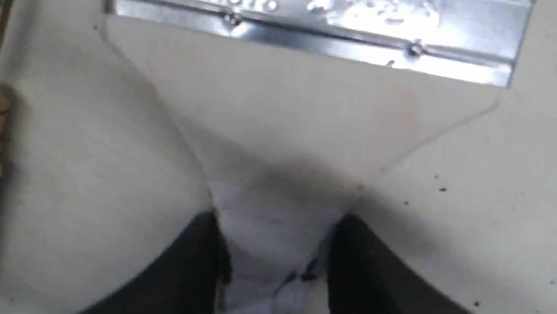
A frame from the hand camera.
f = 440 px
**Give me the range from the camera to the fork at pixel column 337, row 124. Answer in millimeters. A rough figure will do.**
There isn't a fork in this view.

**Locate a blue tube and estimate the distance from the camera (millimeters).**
I don't see any blue tube in this image.

**depth from camera for pixel column 517, row 239
Answer in millimeters. A rough figure will do.**
~116 millimeters

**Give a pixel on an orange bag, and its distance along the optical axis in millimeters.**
I'd need a view that shows the orange bag, and this one doesn't.

**Depth reading at pixel column 510, row 186? Answer in millimeters. A rough figure will do.**
~112 millimeters

